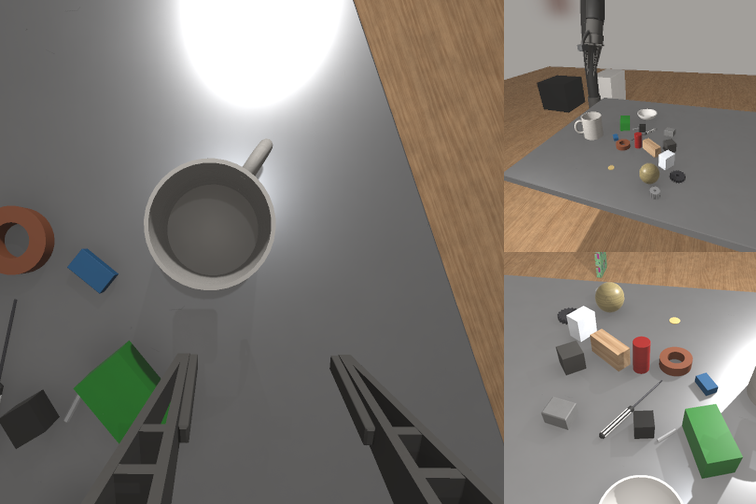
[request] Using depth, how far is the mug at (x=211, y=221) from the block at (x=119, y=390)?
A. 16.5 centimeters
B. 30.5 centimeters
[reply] A
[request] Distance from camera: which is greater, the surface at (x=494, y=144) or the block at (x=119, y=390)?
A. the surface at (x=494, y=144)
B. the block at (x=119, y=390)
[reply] A
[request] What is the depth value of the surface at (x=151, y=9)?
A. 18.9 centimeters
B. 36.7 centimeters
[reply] B
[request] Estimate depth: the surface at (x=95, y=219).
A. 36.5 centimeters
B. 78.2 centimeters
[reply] A
